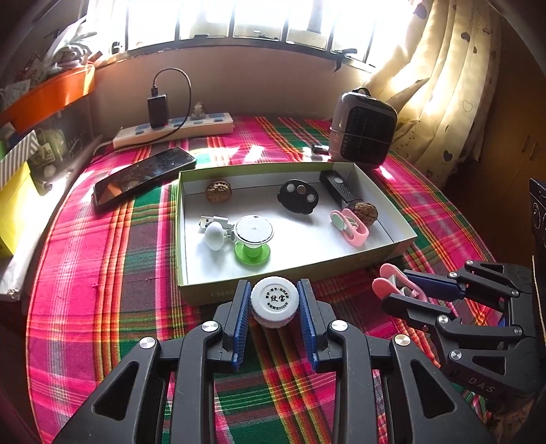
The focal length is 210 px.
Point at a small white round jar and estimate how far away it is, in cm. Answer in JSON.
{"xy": [275, 301], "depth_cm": 10.9}
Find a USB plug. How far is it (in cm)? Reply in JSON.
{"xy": [207, 223], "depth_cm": 19.7}
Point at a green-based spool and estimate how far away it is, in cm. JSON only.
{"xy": [253, 241], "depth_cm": 16.7}
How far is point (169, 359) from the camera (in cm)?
6.2
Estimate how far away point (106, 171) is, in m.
0.272
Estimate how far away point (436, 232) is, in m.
0.270
